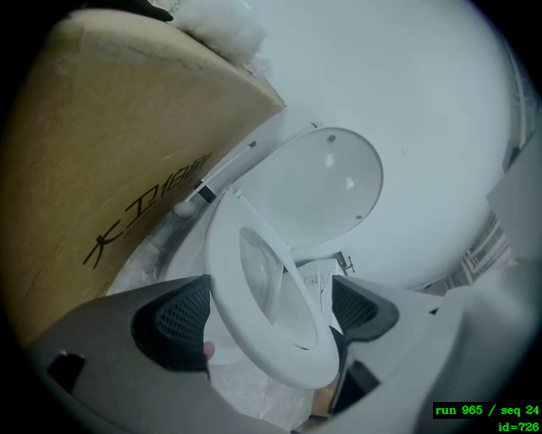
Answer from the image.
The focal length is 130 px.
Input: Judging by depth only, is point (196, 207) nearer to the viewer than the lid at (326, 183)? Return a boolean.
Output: false
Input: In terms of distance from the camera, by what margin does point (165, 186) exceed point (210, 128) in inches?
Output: 1.8
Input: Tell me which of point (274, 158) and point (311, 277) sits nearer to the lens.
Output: point (274, 158)
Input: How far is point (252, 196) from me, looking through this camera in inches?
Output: 14.6
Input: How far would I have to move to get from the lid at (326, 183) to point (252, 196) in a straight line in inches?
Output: 8.4
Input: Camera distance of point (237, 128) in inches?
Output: 10.7
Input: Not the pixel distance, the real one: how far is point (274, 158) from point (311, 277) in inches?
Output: 31.9
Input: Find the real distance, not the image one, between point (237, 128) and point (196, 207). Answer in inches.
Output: 22.3
